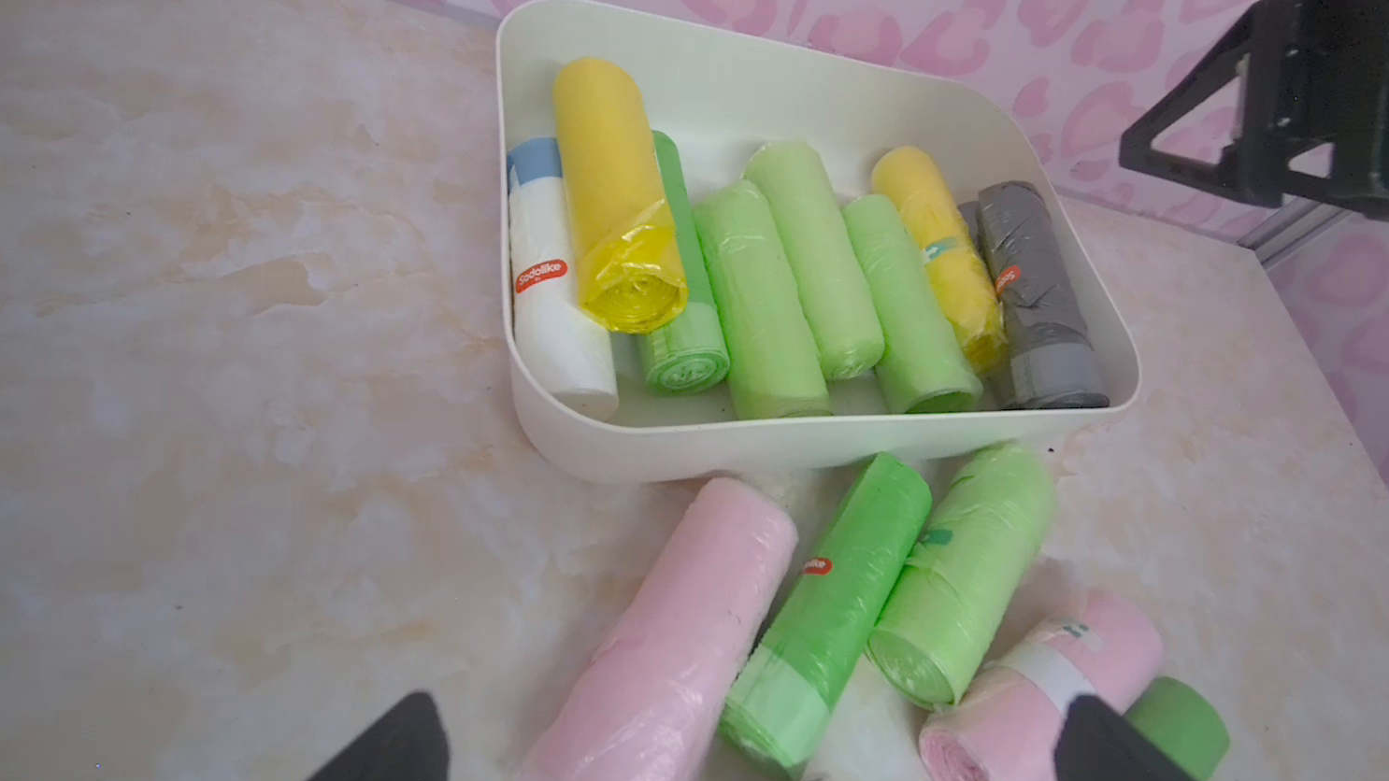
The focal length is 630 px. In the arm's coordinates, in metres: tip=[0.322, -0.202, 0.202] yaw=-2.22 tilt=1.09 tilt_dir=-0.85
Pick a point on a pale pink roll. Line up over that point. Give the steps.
Pale pink roll: at (610, 768)
Spot straight below the gripper: (591, 773)
Gap right in the image: about 0.006 m
Gap up in the image: about 0.002 m
Image right, in the arm's axes = (cos(yaw), sin(yaw)) = (cos(-2.22), sin(-2.22)) = (-0.605, -0.797)
Image up, in the arm's axes = (-sin(yaw), cos(yaw)) = (0.797, -0.605)
Move = gap right * image right + gap up * image up = 0.006 * (-0.605, -0.797) + 0.002 * (0.797, -0.605) = (-0.002, -0.006) m
New position = tip + move = (0.322, -0.202) + (-0.002, -0.006) = (0.320, -0.208) m
Distance to move = sqrt((-0.002)^2 + (-0.006)^2) = 0.006 m
Lined up to begin with (within 0.02 m)? 0.006 < 0.02, so yes
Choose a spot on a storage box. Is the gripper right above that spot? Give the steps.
Storage box: at (735, 91)
Spot straight below the gripper: (591, 773)
Gap right in the image: about 0.042 m
Gap up in the image: about 0.365 m
Image right, in the arm's axes = (cos(yaw), sin(yaw)) = (cos(-2.22), sin(-2.22)) = (-0.605, -0.797)
Image up, in the arm's axes = (-sin(yaw), cos(yaw)) = (0.797, -0.605)
Move = gap right * image right + gap up * image up = 0.042 * (-0.605, -0.797) + 0.365 * (0.797, -0.605) = (0.265, -0.254) m
New position = tip + move = (0.322, -0.202) + (0.265, -0.254) = (0.587, -0.456) m
Distance to move = sqrt(0.265^2 + (-0.254)^2) = 0.367 m
Lined up (within 0.02 m)? 0.367 >= 0.02, so no
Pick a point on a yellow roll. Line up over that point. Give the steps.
Yellow roll: at (622, 227)
Spot straight below the gripper: (591, 773)
Gap right in the image: about -0.021 m, ignoring height (the point only appears right of the landing spot because of the viewpoint)
Gap up in the image: about 0.188 m
Image right, in the arm's axes = (cos(yaw), sin(yaw)) = (cos(-2.22), sin(-2.22)) = (-0.605, -0.797)
Image up, in the arm's axes = (-sin(yaw), cos(yaw)) = (0.797, -0.605)
Move = gap right * image right + gap up * image up = -0.021 * (-0.605, -0.797) + 0.188 * (0.797, -0.605) = (0.163, -0.097) m
New position = tip + move = (0.322, -0.202) + (0.163, -0.097) = (0.485, -0.299) m
Distance to move = sqrt(0.163^2 + (-0.097)^2) = 0.190 m
Lined up to begin with (within 0.02 m)? 0.190 >= 0.02, so no
